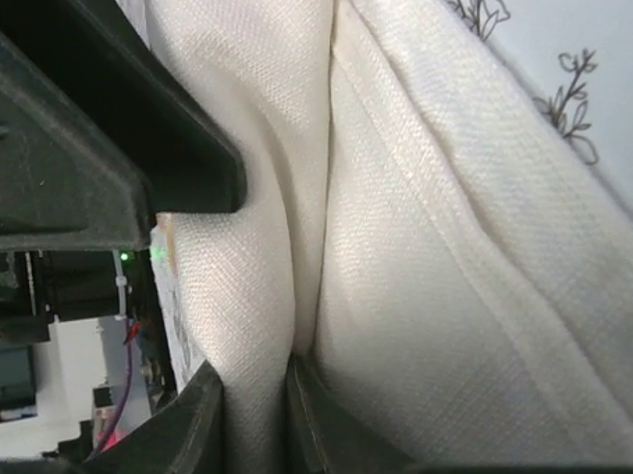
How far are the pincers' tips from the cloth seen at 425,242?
6 centimeters.
